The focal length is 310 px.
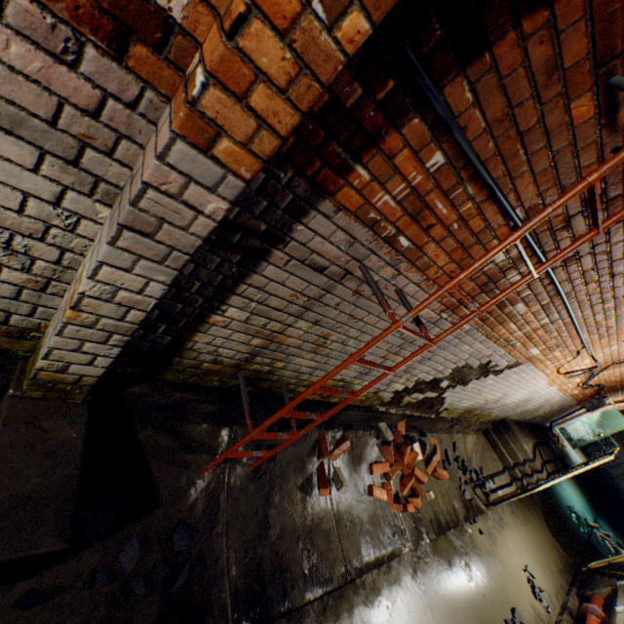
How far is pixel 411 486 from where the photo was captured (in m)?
4.36

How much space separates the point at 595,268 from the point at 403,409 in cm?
276

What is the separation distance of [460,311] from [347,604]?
2.83 meters

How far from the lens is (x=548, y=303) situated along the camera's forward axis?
2.98 metres

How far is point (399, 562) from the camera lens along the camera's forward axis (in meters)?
3.59

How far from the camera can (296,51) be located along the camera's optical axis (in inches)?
31.6

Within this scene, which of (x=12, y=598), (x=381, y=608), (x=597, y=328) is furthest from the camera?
(x=597, y=328)

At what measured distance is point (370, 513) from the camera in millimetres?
3531

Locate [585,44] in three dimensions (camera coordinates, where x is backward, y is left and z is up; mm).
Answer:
(-1112, -975, 954)

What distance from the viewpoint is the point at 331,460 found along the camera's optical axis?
340cm

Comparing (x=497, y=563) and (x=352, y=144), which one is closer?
(x=352, y=144)

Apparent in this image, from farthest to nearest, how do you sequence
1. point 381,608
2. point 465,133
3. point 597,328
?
point 597,328 → point 381,608 → point 465,133

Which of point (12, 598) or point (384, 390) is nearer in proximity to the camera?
point (12, 598)

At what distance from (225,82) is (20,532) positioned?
1.84 meters

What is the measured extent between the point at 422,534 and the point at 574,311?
10.6ft

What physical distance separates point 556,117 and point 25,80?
6.31 feet

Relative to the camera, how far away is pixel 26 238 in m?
1.19

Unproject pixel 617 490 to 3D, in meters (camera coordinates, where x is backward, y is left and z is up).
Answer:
(-15.90, -15.58, -9.12)

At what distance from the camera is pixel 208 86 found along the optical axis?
813 millimetres

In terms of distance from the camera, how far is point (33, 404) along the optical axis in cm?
157

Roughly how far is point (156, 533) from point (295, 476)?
1296 mm

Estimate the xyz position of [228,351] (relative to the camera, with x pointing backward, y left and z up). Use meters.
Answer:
(-2.13, 0.57, -0.27)

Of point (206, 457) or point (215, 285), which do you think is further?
point (206, 457)
